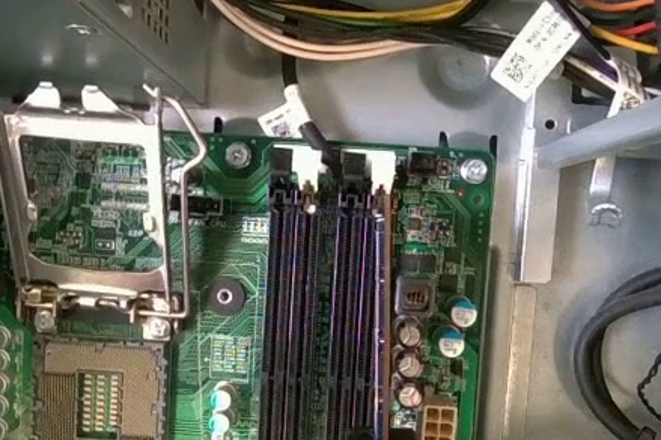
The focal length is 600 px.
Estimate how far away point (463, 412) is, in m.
0.188
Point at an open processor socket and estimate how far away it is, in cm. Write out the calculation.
Position in the image: (101, 409)
Opposite edges: (35, 400), (162, 410)
Span in pixels = √((162 − 35)² + (410 − 400)²) = 127 px
Actual span ≈ 4.0 cm
Distance = focal length × actual span ÷ span in pixels = 600 × 4.0 ÷ 127 = 18.9 cm
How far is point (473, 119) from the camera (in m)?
0.193
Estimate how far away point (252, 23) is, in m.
0.173
